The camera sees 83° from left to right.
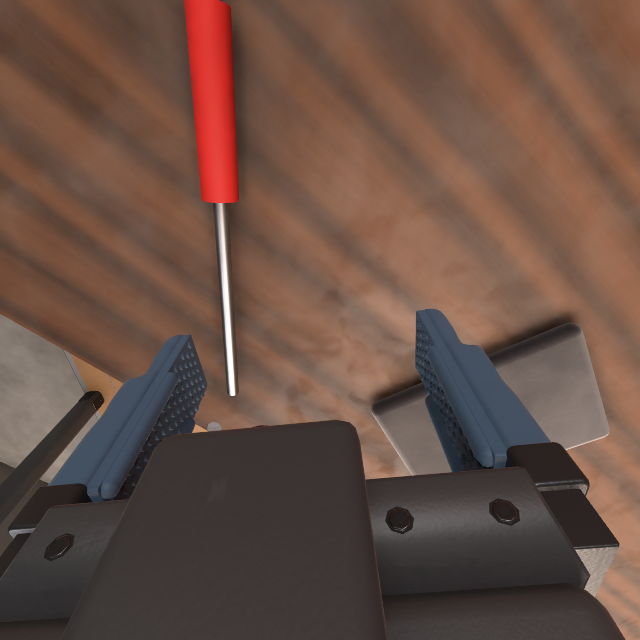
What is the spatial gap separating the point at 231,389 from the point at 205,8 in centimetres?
24.9

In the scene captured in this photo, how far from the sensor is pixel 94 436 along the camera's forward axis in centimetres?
10.3

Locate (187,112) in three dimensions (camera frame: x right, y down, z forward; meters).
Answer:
(-0.083, -0.130, 0.226)

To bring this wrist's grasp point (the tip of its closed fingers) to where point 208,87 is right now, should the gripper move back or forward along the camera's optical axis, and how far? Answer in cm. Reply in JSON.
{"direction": "forward", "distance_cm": 4.1}

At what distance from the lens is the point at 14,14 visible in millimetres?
205

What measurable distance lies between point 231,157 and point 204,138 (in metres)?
0.02

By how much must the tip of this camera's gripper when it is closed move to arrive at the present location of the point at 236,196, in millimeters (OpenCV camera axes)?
(-48, -93, 76)

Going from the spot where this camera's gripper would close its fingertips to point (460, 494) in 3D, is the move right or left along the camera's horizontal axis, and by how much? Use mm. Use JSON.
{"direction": "right", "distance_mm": 31}

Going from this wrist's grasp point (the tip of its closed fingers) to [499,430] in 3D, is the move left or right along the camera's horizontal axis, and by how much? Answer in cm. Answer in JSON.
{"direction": "right", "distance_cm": 5.0}

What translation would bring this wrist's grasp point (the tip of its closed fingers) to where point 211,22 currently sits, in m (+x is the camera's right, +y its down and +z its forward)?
(-0.050, -0.167, 0.029)

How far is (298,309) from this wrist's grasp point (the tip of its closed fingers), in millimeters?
132

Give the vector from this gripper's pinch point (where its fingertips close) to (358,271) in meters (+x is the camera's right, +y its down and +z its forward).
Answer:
(0.035, -0.049, 0.114)

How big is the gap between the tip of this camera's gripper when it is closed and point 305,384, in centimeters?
17.0

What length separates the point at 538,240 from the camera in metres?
0.26

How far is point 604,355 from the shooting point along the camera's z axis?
300mm

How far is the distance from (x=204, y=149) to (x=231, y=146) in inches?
0.63

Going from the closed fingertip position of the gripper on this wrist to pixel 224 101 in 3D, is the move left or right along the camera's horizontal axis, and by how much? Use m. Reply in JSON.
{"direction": "left", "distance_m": 0.048}

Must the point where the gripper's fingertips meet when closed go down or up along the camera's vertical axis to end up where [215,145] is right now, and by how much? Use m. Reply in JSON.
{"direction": "up", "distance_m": 0.116}

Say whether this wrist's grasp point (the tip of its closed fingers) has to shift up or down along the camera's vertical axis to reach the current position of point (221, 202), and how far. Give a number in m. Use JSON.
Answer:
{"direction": "up", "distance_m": 0.087}

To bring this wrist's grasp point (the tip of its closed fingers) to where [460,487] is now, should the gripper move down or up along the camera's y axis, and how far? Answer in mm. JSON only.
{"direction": "down", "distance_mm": 18}
